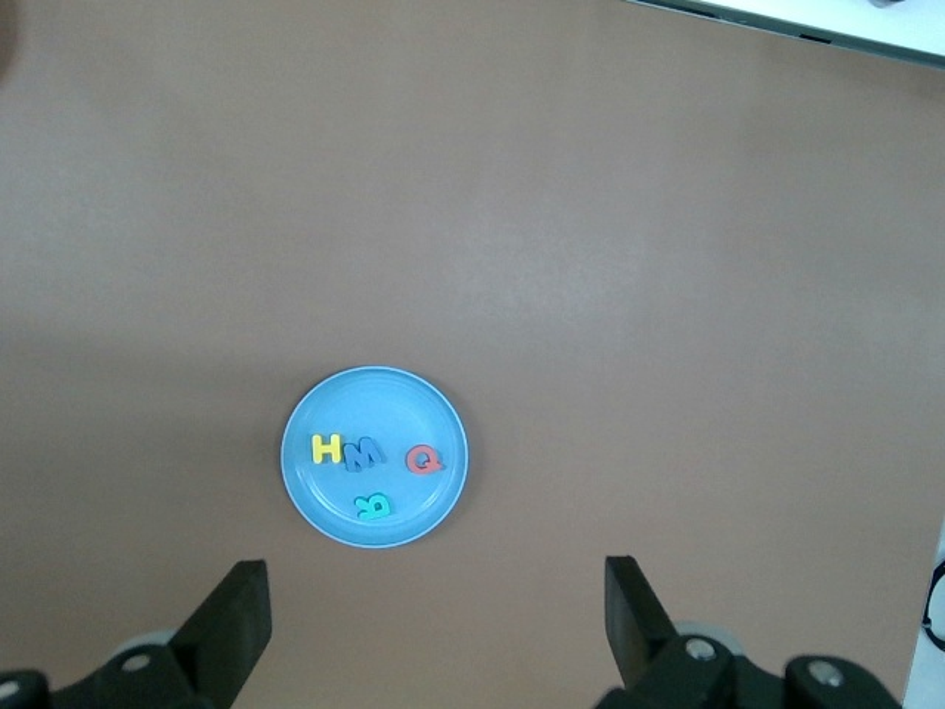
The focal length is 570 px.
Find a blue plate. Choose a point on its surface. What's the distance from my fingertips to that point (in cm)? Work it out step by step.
Where the fingertips would meet: pixel (438, 565), depth ≈ 16.4 cm
Blue plate: pixel (375, 449), depth ≈ 62.2 cm
Ahead = object depth − fingertip depth = 62.2 − 16.4 = 45.8 cm
Right of the fingertips ≈ -9.8 cm
Down from the fingertips ≈ 4.1 cm
Total distance = √(ahead² + right² + down²) = √(45.8² + (-9.8)² + 4.1²) = 47.0 cm
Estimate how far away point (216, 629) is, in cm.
11.8
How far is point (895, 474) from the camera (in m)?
0.672
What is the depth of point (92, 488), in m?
0.614
